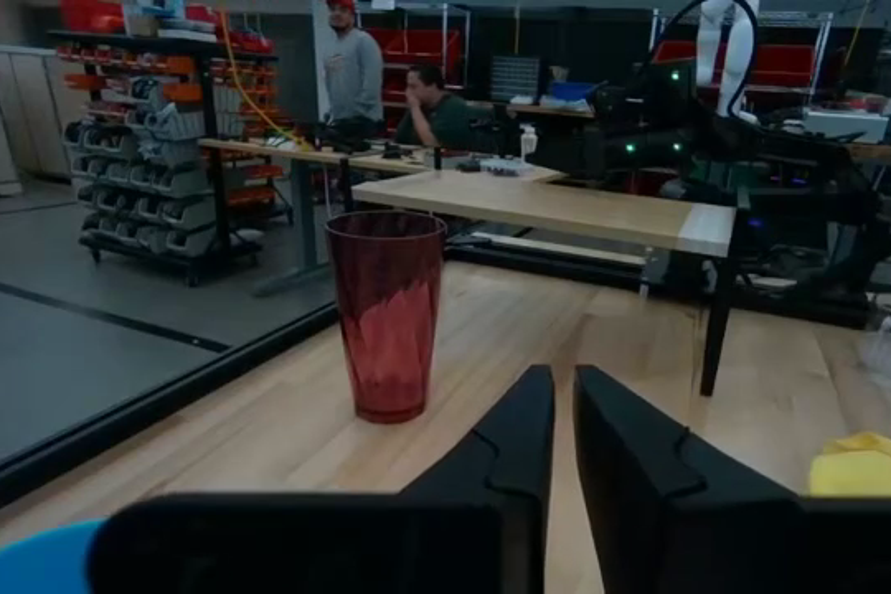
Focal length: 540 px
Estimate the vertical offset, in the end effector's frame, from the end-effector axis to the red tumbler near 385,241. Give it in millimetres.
It's 33 millimetres down.
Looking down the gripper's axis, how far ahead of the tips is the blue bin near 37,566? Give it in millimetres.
Around 54 millimetres to go.
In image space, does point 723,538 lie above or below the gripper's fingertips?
Point 723,538 appears below the gripper's fingertips in the camera image.
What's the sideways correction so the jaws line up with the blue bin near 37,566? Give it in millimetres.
Probably 190 millimetres to the left.
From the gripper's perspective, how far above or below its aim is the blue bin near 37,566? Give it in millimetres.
It's 104 millimetres down.
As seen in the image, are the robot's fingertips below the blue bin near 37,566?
No.
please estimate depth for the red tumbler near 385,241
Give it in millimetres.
Estimated at 375 millimetres.
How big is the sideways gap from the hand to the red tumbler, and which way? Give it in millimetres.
Probably 108 millimetres to the left.
